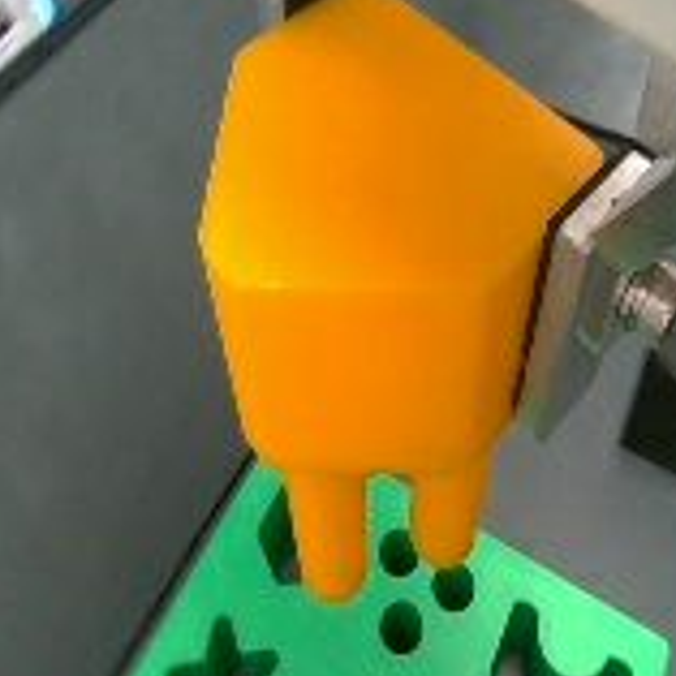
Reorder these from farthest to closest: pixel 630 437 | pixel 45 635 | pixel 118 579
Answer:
pixel 630 437 > pixel 118 579 > pixel 45 635

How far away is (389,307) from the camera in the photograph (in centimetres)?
10.9

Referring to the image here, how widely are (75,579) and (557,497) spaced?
288 millimetres

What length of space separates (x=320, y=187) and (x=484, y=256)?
29 mm

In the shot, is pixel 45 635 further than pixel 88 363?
No

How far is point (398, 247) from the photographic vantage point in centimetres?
11.0

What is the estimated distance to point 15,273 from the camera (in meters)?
0.381

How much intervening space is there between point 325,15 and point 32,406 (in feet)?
0.970

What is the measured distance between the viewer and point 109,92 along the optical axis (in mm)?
423

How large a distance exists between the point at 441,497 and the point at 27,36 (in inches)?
20.67

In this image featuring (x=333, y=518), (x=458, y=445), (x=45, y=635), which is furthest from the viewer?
(x=45, y=635)

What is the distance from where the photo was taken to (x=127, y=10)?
43.6cm

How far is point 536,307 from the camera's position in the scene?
0.391ft

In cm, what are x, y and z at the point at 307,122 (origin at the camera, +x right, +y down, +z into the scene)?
(-0.5, -2.9, 12.7)

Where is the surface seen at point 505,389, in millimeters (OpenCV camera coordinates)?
(33, 8, 129)

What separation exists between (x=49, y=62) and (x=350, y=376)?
13.93 inches

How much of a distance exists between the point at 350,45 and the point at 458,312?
0.053 metres

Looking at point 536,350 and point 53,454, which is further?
point 53,454

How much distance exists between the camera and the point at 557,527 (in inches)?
15.88

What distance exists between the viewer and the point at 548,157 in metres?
0.121

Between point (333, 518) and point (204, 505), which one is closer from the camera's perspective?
point (333, 518)

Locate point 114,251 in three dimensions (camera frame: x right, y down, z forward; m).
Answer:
(-0.132, -0.038, 0.413)

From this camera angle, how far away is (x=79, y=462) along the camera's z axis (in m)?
0.388
